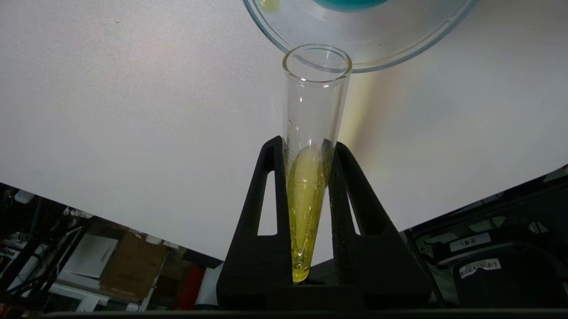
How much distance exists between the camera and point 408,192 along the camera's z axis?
0.820ft

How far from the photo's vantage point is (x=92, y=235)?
236.9cm

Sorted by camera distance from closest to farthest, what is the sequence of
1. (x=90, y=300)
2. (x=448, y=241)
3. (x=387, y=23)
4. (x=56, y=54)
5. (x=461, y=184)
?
(x=387, y=23), (x=56, y=54), (x=461, y=184), (x=448, y=241), (x=90, y=300)

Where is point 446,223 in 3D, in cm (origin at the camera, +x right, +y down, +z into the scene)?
(16.7, 6.7, 28.8)

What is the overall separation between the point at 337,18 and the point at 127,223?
1.244 ft

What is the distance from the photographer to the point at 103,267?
2227 millimetres

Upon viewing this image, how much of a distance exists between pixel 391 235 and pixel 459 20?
85 mm

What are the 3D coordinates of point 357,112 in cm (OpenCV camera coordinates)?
(5.2, -3.1, 19.4)

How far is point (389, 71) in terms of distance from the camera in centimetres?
16.8

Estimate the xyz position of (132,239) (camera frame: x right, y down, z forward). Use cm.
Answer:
(-118.2, 65.2, 226.8)

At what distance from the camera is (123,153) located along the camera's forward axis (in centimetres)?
26.8

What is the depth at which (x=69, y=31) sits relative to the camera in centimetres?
17.8

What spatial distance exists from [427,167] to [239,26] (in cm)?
17.3

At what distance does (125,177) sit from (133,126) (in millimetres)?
89

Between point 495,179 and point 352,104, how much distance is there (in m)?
0.136

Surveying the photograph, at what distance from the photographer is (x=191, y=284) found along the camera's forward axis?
2590 mm

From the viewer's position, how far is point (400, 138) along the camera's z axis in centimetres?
20.6

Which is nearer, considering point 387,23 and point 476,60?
point 387,23

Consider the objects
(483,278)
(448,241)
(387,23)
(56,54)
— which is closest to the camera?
(387,23)

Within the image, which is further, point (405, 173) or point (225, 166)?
point (225, 166)

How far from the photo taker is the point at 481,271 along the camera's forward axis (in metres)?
0.272

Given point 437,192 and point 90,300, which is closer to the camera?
point 437,192

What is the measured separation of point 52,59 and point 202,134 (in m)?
0.112
